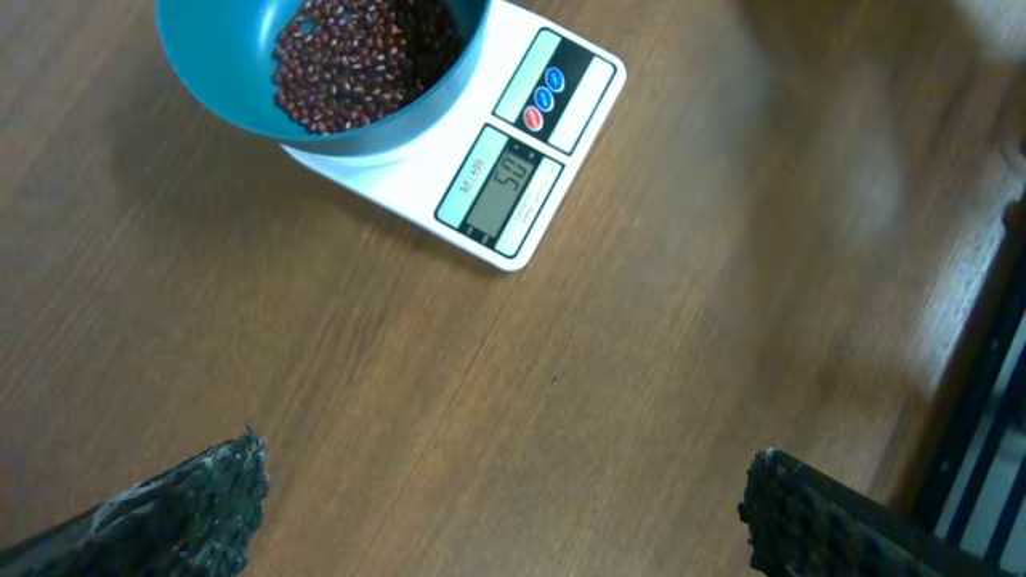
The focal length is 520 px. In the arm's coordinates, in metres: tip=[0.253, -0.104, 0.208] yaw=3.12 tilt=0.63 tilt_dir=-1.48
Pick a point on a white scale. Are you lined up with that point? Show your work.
White scale: at (475, 181)
Spot straight below the gripper: (544, 409)
Error right in the image ≈ -0.040 m
Error up in the image ≈ 0.135 m
Image right, in the arm's axes = (cos(yaw), sin(yaw)) = (cos(3.12), sin(3.12)) = (-1.000, 0.022)
Image up, in the arm's axes = (-sin(yaw), cos(yaw)) = (-0.022, -1.000)
Move = error right × image right + error up × image up = -0.040 × (-1.000, 0.022) + 0.135 × (-0.022, -1.000) = (0.037, -0.136) m
New position = tip + move = (0.253, -0.104) + (0.037, -0.136) = (0.290, -0.240) m
Length of the move = √(0.037² + (-0.136)²) = 0.141 m
Lined up (within 0.02 m)? 0.141 ≥ 0.02, so no
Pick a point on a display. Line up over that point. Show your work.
Display: at (510, 175)
Spot straight below the gripper: (544, 409)
Error right in the image ≈ -0.019 m
Error up in the image ≈ 0.140 m
Image right, in the arm's axes = (cos(yaw), sin(yaw)) = (cos(3.12), sin(3.12)) = (-1.000, 0.022)
Image up, in the arm's axes = (-sin(yaw), cos(yaw)) = (-0.022, -1.000)
Move = error right × image right + error up × image up = -0.019 × (-1.000, 0.022) + 0.140 × (-0.022, -1.000) = (0.016, -0.140) m
New position = tip + move = (0.253, -0.104) + (0.016, -0.140) = (0.269, -0.244) m
Length of the move = √(0.016² + (-0.140)²) = 0.141 m
Lined up before moving (within 0.02 m)? 0.141 ≥ 0.02, so no
